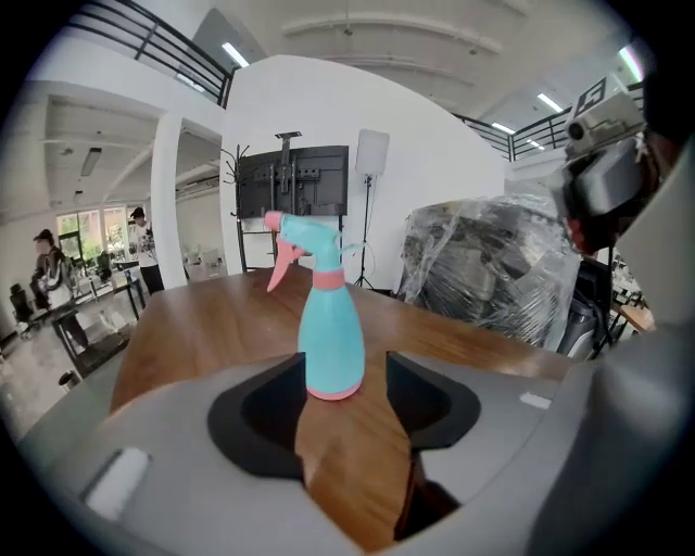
Q1. Where in the image do you see the spray bottle, and how far from the camera (in meters)? If it isn't there, say "not visible".
A1. 328,327, 0.14 metres

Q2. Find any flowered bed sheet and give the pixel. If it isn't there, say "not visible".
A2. not visible

Q3. Do you see a stand anywhere?
A3. yes

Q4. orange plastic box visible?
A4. no

